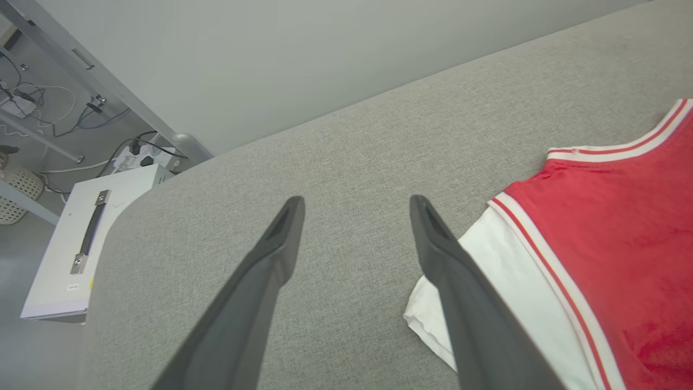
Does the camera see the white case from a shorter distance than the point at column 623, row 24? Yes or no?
No.
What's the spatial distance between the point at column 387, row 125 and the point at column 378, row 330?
Approx. 216 millimeters.
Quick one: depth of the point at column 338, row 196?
Approx. 270 millimeters.
